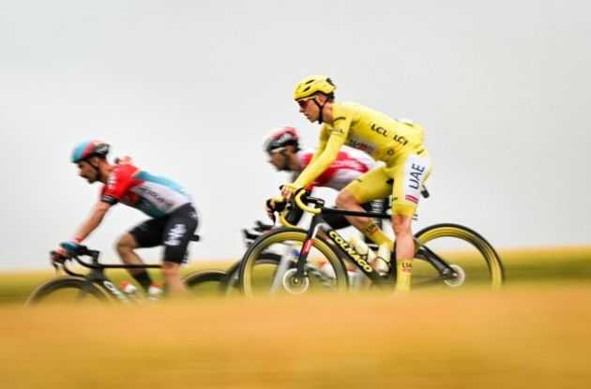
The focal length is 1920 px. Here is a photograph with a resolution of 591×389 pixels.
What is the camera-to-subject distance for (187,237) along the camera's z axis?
66.9 ft

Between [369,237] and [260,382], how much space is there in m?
10.5

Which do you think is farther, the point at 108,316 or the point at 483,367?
the point at 108,316

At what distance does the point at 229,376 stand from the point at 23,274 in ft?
77.2

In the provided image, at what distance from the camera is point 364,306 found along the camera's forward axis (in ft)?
43.1

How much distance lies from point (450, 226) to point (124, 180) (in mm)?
3467

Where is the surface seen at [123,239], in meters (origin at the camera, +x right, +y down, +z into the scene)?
(-1.84, 0.48, 20.47)

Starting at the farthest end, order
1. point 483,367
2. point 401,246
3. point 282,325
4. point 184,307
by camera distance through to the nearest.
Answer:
point 401,246 → point 184,307 → point 282,325 → point 483,367

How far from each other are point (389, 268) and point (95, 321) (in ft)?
23.4

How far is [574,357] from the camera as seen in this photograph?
972 cm

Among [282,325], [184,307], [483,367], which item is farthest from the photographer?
[184,307]

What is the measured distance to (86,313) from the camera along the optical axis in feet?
44.3

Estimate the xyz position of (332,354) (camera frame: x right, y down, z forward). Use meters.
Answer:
(0.19, 0.83, 9.89)

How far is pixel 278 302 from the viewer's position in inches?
570

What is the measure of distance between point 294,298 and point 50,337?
4.02 metres

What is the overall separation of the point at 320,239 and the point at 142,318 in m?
5.91

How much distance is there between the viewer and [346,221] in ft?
66.5

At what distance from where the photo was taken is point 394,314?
476 inches

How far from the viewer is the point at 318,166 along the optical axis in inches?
733

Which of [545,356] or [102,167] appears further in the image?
[102,167]

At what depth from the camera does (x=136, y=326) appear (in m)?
11.9

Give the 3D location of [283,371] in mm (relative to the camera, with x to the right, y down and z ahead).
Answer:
(-58, 875, 9461)

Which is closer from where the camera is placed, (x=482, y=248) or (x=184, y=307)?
(x=184, y=307)
